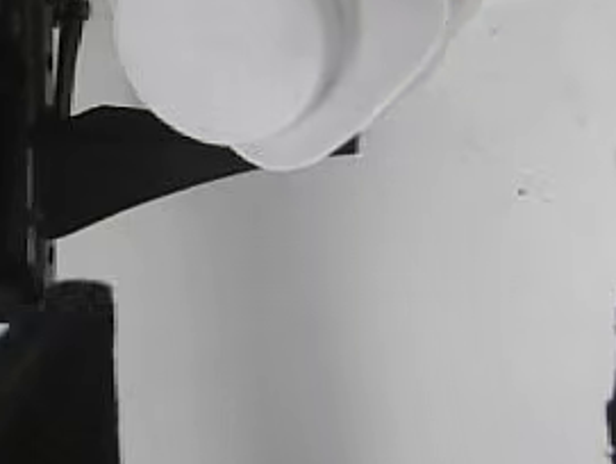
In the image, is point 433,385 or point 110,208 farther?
point 433,385

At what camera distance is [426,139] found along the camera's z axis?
1.014 ft

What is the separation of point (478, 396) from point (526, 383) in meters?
0.016

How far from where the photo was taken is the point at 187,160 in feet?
0.805

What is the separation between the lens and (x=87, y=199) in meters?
0.248

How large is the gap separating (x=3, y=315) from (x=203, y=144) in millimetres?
62

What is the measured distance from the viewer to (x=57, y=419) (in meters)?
0.103

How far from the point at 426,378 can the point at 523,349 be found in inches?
1.30

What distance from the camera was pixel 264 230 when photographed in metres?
0.341

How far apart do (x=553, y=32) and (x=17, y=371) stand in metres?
0.215

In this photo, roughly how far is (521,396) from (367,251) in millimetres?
62

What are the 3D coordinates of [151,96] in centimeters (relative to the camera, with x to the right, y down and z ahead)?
(-2.7, -2.4, 19.5)

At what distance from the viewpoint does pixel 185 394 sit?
37.8cm

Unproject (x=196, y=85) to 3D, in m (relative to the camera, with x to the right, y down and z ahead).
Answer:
(-0.019, -0.025, 0.191)

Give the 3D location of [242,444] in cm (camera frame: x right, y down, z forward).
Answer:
(-2.1, 6.9, 37.8)

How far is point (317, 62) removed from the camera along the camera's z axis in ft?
0.602

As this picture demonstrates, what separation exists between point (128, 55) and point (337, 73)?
3.6cm

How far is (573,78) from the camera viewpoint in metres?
0.287

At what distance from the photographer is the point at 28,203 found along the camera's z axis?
0.844 feet

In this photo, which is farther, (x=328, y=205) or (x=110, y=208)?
(x=328, y=205)
